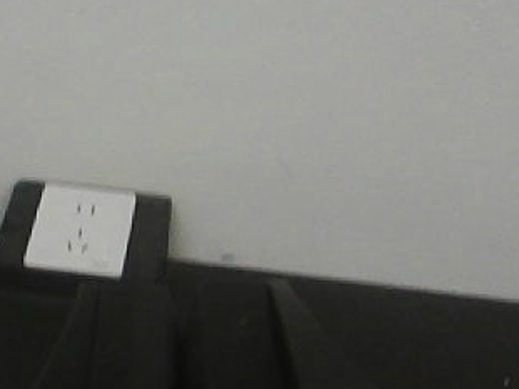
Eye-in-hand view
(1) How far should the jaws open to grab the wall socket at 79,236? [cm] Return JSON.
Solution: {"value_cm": 8.5}
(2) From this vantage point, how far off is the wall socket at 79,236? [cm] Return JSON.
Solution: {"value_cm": 73.3}
